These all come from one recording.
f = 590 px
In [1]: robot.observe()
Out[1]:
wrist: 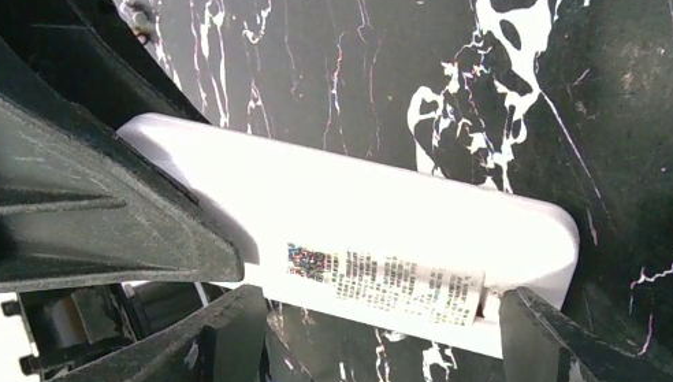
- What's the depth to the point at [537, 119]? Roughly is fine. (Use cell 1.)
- 15 centimetres
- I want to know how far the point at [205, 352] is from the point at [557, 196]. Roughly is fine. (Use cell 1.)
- 10 centimetres
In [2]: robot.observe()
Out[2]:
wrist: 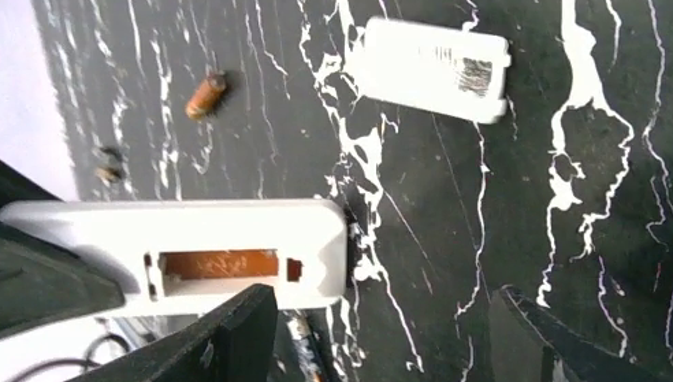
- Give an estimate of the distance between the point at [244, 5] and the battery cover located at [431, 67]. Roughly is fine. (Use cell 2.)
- 13 centimetres
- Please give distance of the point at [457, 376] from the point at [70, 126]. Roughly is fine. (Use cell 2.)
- 61 centimetres
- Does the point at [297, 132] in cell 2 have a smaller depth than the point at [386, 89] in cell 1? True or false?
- false
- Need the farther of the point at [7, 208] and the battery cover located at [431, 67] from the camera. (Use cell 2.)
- the point at [7, 208]
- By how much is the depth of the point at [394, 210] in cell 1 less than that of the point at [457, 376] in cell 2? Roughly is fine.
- 6 centimetres
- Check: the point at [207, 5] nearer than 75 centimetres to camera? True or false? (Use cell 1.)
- true
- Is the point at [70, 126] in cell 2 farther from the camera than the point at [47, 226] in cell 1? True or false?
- true
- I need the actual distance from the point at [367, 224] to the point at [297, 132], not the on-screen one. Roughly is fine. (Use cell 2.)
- 6 centimetres
